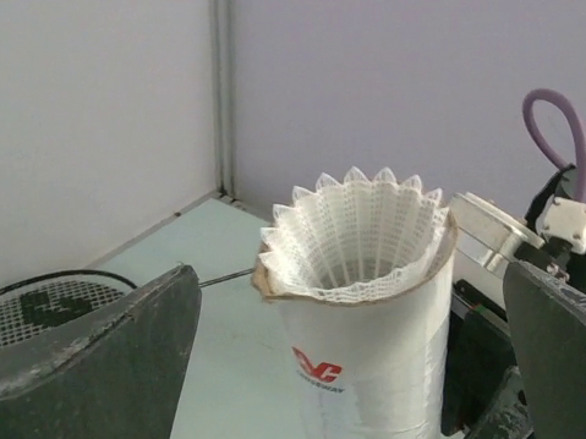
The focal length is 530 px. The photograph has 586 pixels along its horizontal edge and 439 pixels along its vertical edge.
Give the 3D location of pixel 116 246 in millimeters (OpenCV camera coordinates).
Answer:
(-291, 45, 923)

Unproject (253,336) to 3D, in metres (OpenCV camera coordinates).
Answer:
(-0.052, 0.165, 0.755)

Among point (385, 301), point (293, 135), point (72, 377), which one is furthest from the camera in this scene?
point (293, 135)

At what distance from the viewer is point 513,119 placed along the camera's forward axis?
72.2cm

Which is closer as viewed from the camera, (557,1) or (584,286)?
(584,286)

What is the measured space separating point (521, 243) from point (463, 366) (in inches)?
3.40

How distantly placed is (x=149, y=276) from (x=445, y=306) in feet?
2.39

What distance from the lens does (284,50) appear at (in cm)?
89.0

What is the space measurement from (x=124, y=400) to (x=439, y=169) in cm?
77.5

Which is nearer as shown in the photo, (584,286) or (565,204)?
(565,204)

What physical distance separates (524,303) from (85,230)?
0.82 meters

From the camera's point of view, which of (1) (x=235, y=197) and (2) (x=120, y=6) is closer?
(2) (x=120, y=6)

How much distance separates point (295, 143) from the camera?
96.8 cm

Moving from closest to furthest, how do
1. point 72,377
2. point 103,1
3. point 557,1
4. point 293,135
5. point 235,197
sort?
point 72,377, point 557,1, point 103,1, point 293,135, point 235,197

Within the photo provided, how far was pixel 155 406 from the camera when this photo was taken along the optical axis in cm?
12.2

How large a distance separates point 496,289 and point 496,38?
546 millimetres

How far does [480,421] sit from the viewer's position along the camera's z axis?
245 millimetres

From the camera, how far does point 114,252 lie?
2.968ft

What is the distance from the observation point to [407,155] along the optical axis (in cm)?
84.6

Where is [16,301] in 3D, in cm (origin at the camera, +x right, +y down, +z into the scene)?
(-37.1, 11.1, 76.1)

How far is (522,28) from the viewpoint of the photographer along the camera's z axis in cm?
66.0

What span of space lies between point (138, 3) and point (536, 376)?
81.3 centimetres

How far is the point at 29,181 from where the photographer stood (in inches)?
29.67
